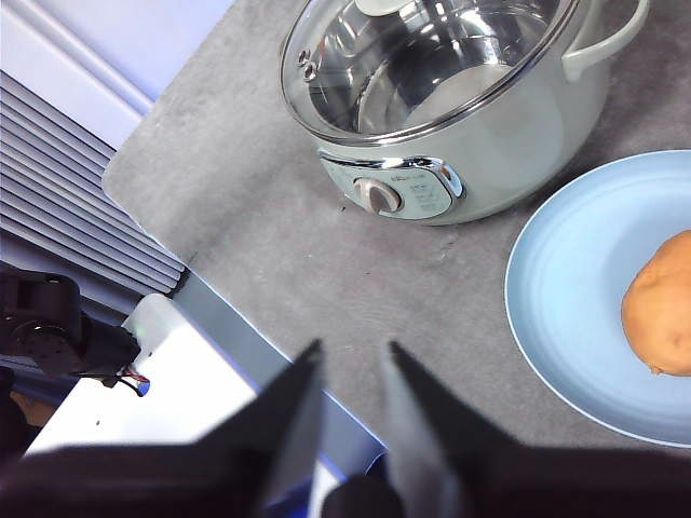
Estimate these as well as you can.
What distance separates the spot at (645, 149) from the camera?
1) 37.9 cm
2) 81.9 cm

1)

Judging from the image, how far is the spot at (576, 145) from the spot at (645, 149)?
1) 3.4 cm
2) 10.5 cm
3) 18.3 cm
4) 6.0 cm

4)

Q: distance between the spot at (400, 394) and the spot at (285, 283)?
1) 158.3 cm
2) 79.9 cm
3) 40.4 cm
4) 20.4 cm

3)

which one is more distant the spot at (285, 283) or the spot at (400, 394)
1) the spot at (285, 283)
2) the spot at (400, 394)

1)

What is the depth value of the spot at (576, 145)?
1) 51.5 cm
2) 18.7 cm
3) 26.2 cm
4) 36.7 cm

4)

